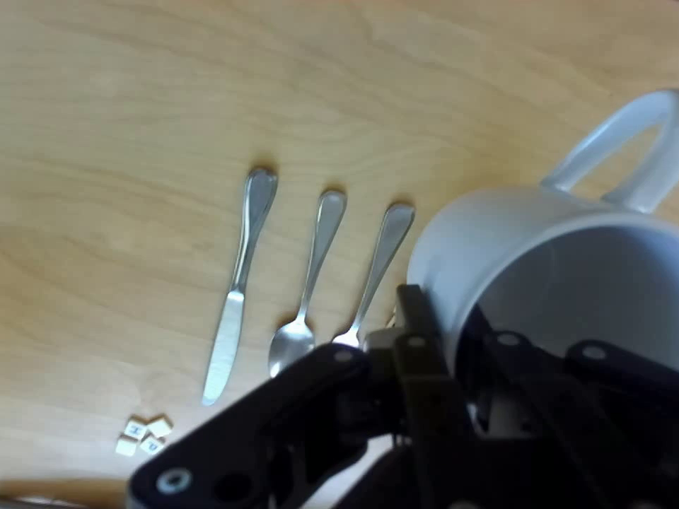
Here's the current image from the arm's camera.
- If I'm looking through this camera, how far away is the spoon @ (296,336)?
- Roughly 481 millimetres
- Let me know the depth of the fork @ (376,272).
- Roughly 461 millimetres
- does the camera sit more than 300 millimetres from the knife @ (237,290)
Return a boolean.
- True
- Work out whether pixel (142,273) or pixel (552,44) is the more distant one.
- Pixel (142,273)
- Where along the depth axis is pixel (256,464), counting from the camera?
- Roughly 88 millimetres
